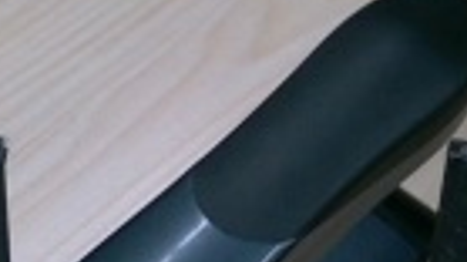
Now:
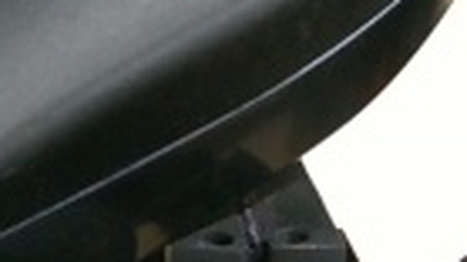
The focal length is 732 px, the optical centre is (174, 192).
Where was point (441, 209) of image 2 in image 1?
out of view
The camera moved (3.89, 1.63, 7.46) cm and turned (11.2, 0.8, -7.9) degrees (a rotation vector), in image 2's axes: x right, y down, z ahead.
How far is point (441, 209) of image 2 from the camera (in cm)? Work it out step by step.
Match in image 1: out of view, so can't triangulate
Depth: about 24.1 cm
